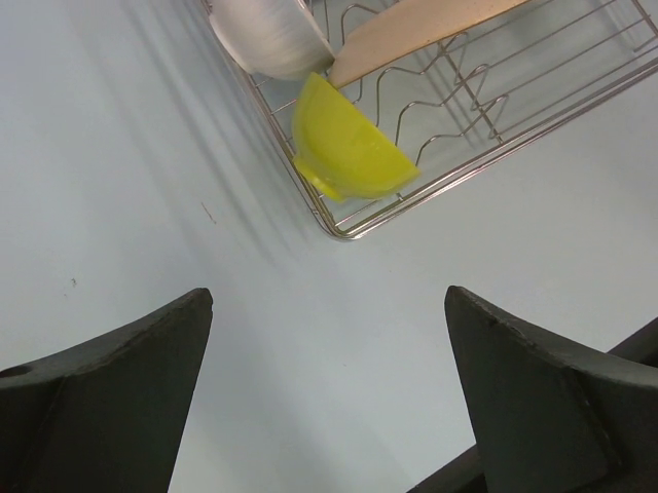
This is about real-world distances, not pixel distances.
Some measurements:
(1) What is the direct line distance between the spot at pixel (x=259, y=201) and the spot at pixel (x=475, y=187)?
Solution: I'd say 208 mm.
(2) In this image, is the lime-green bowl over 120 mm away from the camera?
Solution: Yes.
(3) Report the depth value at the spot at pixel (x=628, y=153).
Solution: About 395 mm from the camera.
